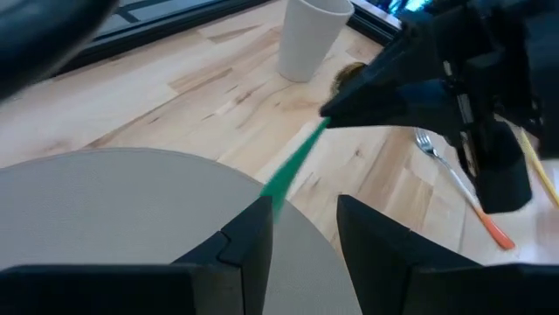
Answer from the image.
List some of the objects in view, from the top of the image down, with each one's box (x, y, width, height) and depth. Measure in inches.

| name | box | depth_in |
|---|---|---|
| white cup | [278, 0, 77, 82] | 13.5 |
| gray round placemat | [0, 149, 360, 166] | 8.9 |

